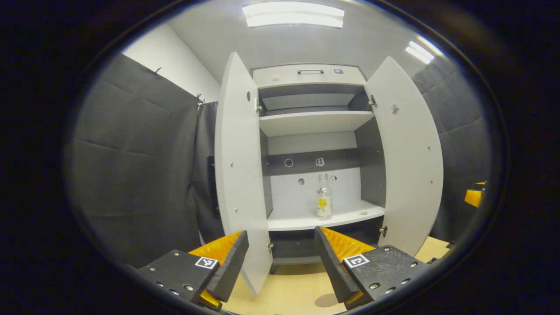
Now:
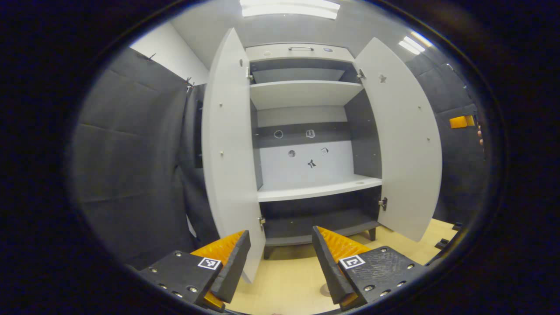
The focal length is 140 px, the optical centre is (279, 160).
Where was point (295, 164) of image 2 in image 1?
[305, 192]
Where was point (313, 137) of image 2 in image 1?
[322, 165]
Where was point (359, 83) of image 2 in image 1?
[370, 111]
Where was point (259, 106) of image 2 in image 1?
[269, 134]
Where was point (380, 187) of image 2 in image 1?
[382, 217]
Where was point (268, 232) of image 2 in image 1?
[275, 252]
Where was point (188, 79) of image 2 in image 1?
[198, 96]
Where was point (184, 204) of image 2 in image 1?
[196, 221]
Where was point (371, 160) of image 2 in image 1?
[377, 190]
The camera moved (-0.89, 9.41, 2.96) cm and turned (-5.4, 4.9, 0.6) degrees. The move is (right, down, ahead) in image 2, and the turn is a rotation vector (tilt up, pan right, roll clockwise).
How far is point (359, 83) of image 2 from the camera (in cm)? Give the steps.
Match in image 1: (370, 111)
Lens distortion: too large to triangulate
Estimated depth ≈ 46.2 cm
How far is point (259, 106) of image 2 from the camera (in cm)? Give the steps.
Match in image 1: (269, 134)
Lens distortion: too large to triangulate
Estimated depth ≈ 67.6 cm
